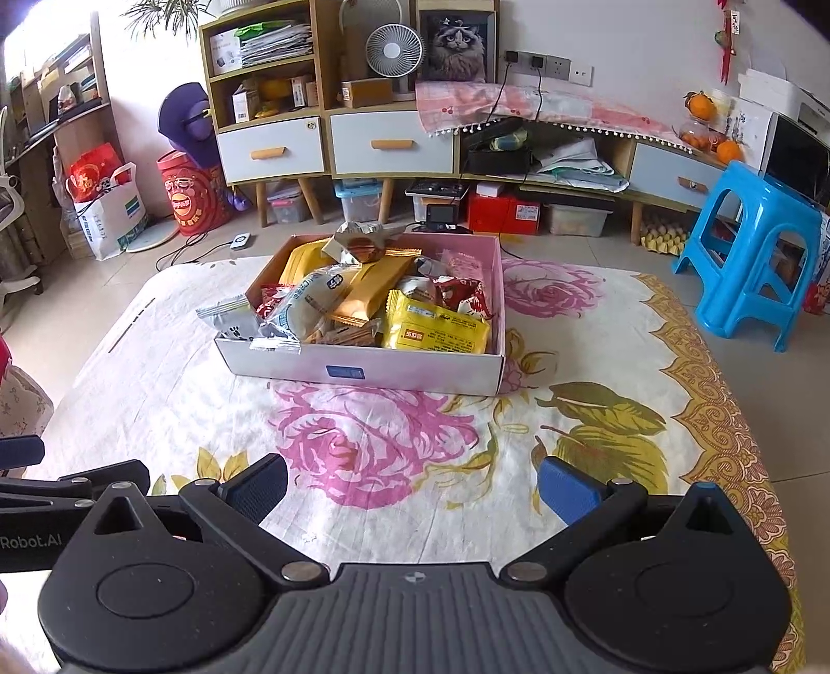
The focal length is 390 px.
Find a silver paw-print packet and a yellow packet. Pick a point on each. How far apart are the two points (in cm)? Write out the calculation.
Silver paw-print packet: pixel (231, 318), depth: about 29.4 cm
Yellow packet: pixel (436, 328), depth: about 31.1 cm
Difference across the image: about 17.1 cm
Depth difference = 31.1 - 29.4 = 1.7 cm
Total distance = sqrt(difference across the image^2 + depth difference^2) = sqrt(17.1^2 + 1.7^2) = 17.2 cm
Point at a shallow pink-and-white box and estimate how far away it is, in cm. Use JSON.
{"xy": [363, 369], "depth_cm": 31.1}
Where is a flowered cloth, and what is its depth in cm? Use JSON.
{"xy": [586, 332], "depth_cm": 37.6}
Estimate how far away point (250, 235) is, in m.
1.24
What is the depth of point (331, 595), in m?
0.05
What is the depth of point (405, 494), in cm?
26.0
